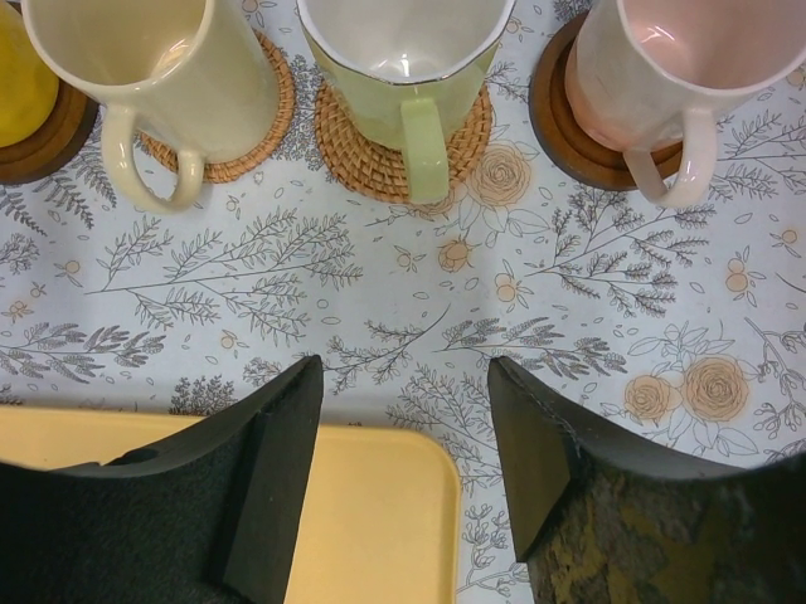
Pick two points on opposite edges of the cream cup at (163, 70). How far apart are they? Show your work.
True span ≈ 7.6 cm
Opposite edges: (104, 104), (247, 23)
Span in the image = √((247 - 104)² + (104 - 23)²) = 164 px
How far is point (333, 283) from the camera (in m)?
0.296
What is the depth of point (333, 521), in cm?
28.8
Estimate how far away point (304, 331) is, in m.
0.295
